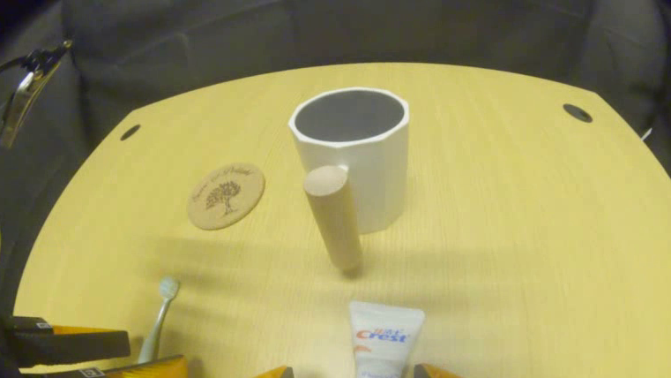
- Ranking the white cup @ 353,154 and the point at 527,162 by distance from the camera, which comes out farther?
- the point at 527,162
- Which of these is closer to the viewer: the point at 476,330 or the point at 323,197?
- Looks like the point at 323,197.
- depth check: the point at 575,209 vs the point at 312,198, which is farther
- Looks like the point at 575,209.
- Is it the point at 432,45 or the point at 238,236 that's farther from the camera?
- It would be the point at 432,45.
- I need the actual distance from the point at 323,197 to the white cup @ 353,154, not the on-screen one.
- 1.7 inches
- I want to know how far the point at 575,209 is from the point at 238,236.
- Looks like 12.7 inches.
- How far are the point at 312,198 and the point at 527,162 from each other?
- Just about 9.8 inches.
